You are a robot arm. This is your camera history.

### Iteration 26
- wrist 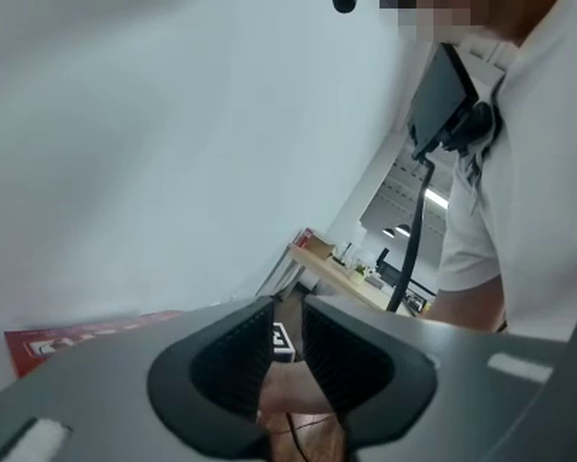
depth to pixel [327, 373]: 9.6 cm

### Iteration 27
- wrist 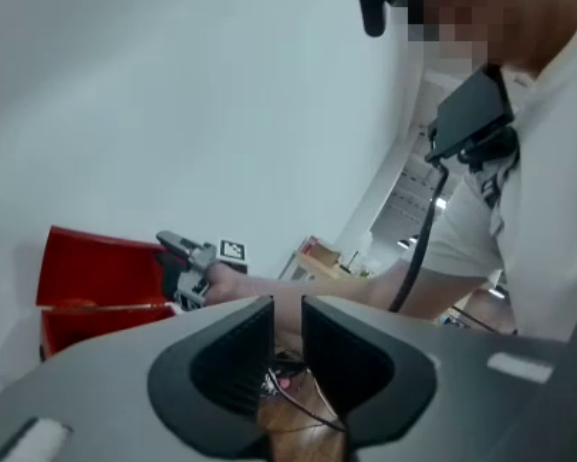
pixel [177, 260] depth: 41.6 cm
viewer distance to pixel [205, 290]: 37.8 cm
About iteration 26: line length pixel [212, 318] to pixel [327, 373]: 6.0 cm
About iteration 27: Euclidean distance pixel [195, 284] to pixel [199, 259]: 4.7 cm
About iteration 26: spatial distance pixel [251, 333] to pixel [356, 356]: 4.6 cm
